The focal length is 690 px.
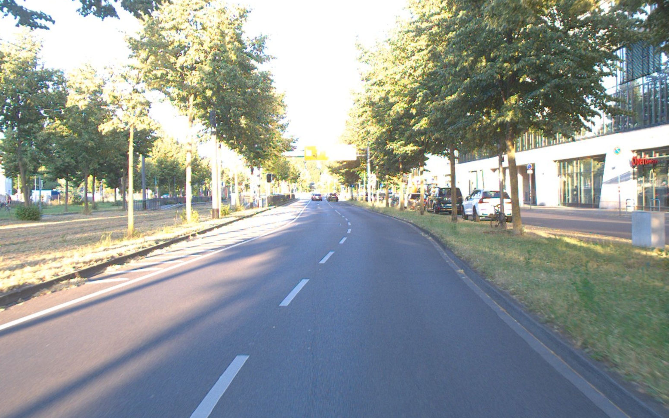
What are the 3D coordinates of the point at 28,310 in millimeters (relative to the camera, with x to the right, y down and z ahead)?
(-3839, 1214, 8790)

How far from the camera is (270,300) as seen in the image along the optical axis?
968cm

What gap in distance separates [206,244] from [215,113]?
1758 cm

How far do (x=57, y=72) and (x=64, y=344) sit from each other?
126 ft

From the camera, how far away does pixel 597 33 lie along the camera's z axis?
806 inches

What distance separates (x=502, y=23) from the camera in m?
9.99

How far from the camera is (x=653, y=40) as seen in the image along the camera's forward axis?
13606 mm

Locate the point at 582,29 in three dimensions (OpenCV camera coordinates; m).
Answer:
(7.31, -5.06, 20.28)

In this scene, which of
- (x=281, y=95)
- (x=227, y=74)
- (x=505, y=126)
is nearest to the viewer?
(x=505, y=126)

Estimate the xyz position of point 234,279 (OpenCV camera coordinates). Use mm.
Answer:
(-1692, 1144, 11855)

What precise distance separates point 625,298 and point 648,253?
6243mm

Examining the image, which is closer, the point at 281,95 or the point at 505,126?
the point at 505,126

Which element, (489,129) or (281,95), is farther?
(281,95)

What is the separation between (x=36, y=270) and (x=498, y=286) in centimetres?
743

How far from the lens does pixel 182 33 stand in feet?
99.2

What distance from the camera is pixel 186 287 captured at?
1100 cm

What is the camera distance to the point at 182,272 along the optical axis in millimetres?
12999

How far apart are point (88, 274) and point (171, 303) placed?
387 cm

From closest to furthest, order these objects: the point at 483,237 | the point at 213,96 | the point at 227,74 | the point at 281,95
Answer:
the point at 483,237, the point at 227,74, the point at 213,96, the point at 281,95

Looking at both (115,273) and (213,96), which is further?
(213,96)

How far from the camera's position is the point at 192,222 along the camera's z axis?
29636 mm

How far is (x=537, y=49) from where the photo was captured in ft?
61.8

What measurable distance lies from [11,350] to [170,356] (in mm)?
1521
